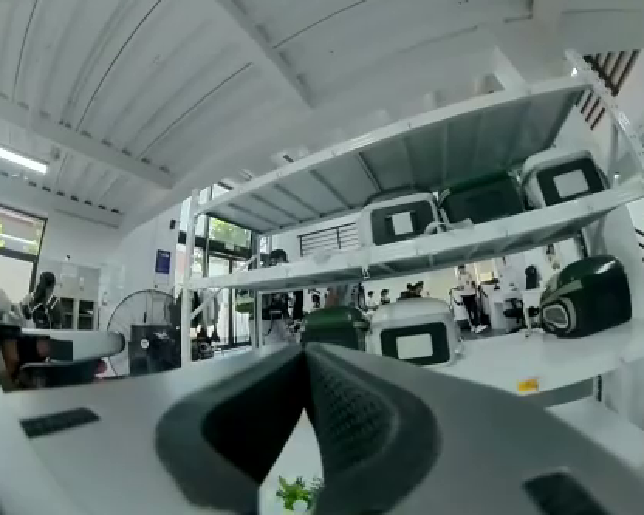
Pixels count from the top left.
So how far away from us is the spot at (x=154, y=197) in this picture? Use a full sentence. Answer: The spot at (x=154, y=197) lies at roughly 260 cm from the camera.
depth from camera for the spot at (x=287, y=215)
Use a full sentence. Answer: In camera coordinates, the spot at (x=287, y=215) has a depth of 145 cm.
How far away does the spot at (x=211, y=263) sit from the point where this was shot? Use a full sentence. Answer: Measured from the camera, the spot at (x=211, y=263) is 515 cm away.
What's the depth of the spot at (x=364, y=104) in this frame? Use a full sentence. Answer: Seen from the camera, the spot at (x=364, y=104) lies at a depth of 148 cm.
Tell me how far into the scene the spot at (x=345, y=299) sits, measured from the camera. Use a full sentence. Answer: The spot at (x=345, y=299) is at a depth of 243 cm.
